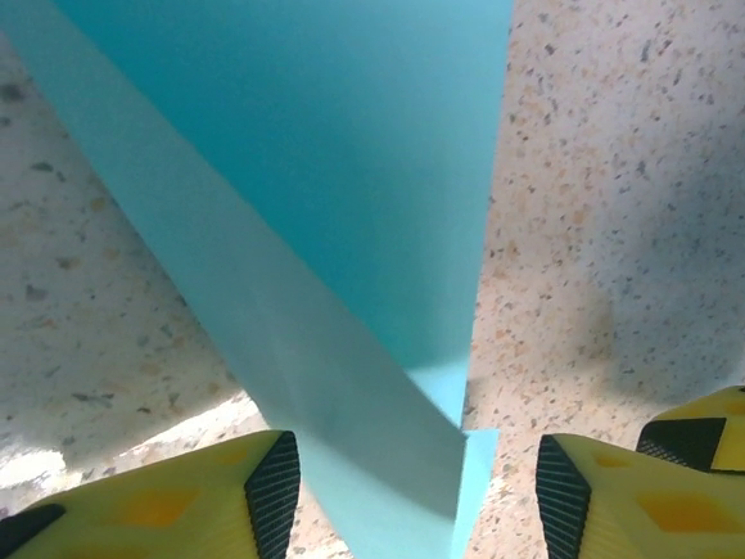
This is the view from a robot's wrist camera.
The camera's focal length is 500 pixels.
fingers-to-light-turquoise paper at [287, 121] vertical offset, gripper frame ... Up 55 mm.
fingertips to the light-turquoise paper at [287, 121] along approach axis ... 33 mm.
